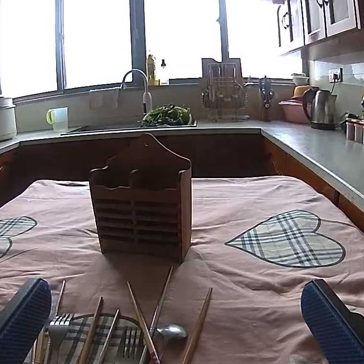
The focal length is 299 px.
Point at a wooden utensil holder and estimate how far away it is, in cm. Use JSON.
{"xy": [140, 199], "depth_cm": 43.4}
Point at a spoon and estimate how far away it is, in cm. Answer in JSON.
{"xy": [171, 331], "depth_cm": 30.0}
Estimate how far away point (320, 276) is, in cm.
36.6
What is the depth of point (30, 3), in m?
2.02
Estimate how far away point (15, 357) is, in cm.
7.3
